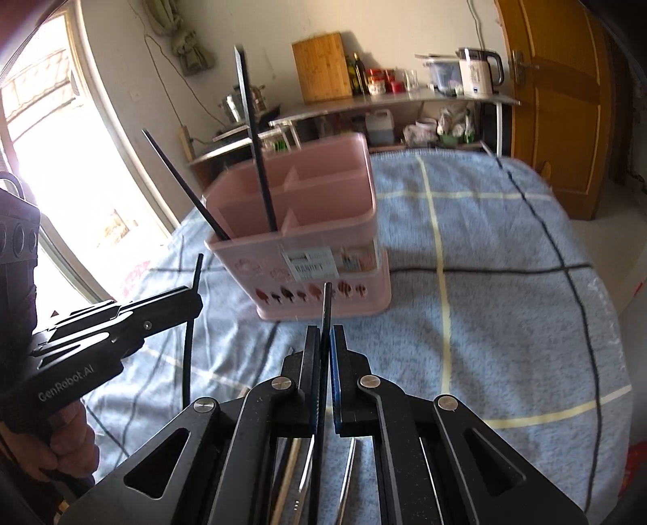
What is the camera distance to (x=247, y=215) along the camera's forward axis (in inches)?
8.48

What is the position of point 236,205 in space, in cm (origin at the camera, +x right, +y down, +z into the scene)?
(-7.8, -6.0, 21.3)

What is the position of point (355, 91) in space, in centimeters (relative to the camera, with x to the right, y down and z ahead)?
(19.2, -104.2, 115.9)

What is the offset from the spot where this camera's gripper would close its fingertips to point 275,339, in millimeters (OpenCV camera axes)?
(-49, 33, 113)

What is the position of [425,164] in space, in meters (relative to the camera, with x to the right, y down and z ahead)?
(0.187, -0.194, 0.396)

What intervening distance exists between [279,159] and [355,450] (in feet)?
0.87

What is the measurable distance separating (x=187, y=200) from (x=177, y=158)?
0.28 metres

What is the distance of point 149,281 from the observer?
0.40 m

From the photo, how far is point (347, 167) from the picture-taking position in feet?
0.71

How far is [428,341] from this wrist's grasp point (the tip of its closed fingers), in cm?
11.3

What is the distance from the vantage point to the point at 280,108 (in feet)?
4.46

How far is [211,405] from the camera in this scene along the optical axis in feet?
0.20

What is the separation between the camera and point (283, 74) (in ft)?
3.91

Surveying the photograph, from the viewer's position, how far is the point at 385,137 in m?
1.26

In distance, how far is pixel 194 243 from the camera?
435mm

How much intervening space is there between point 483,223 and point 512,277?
91 millimetres

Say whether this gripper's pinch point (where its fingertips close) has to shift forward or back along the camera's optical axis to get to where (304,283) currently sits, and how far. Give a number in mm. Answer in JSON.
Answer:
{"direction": "forward", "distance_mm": 90}

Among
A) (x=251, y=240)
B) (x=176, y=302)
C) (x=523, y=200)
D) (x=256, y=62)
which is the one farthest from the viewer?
(x=256, y=62)

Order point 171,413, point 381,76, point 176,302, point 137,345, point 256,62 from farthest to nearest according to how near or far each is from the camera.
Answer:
point 256,62 > point 381,76 > point 171,413 > point 176,302 > point 137,345

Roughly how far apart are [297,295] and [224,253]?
79 mm

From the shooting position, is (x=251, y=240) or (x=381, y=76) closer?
(x=251, y=240)

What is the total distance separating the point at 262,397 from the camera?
0.231 ft

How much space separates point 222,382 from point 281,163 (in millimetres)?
229

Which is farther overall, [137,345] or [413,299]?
[413,299]

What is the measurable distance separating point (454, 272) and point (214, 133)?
1.80m

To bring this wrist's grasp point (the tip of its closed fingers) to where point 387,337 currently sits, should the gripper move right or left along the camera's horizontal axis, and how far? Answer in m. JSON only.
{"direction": "right", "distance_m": 0.057}

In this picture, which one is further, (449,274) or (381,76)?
(381,76)
